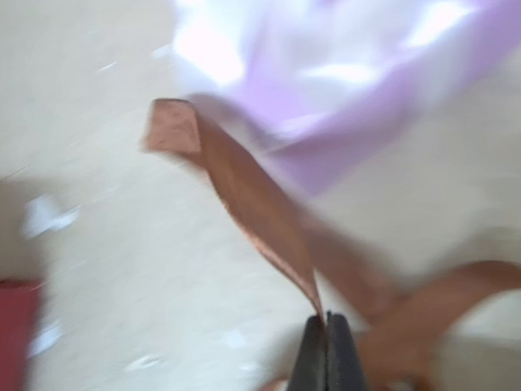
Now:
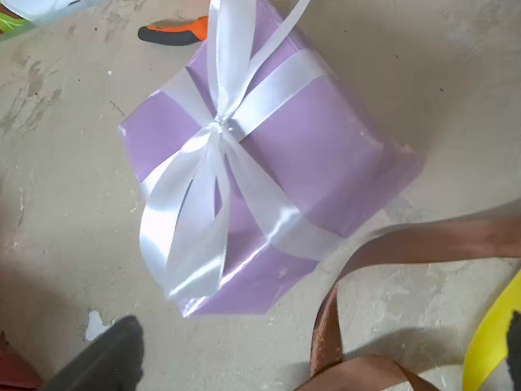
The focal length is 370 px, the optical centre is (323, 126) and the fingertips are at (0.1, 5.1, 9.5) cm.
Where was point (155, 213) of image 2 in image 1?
out of view
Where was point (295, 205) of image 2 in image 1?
[457, 2]
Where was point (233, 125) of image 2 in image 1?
out of view
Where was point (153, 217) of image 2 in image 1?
[208, 5]
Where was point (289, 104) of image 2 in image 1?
out of view
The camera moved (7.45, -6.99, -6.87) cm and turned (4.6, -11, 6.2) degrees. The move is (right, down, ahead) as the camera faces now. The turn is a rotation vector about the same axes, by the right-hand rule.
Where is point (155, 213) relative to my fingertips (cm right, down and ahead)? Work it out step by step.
Match in image 1: out of view, so can't triangulate
Depth ≈ 19.6 cm
Right of the camera ≈ -8.9 cm
Down from the camera ≈ 4.3 cm
From the fingertips = (right, down, depth) - fingertips = (-8.9, 4.3, 19.6) - (0.1, 5.1, 9.5) = (-9.0, -0.8, 10.1) cm
Between the fingers? no
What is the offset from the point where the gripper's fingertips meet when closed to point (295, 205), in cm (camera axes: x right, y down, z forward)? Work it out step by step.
Match in image 1: (457, 2)
Lens distortion: small
With the camera's turn undone = (457, 2) rotated by (-4.6, 11, -6.2) degrees = (525, 6)
Shift in x = 525 - 295 = 230 px
Pixels from centre = 525 - 323 = 202 px
Depth = (focal length * move right - pixels from centre * move ahead) / shift = (370 * 7.45 - 202 * (-6.87)) / 230 = (2756.5 - (-1387.74)) / 230 = 4144.24 / 230 = 18.0 cm
Right of the camera ≈ -1.4 cm
Down from the camera ≈ 3.6 cm
From the fingertips = (right, down, depth) - fingertips = (-1.4, 3.6, 18.0) - (0.1, 5.1, 9.5) = (-1.5, -1.5, 8.5) cm
Between the fingers? no
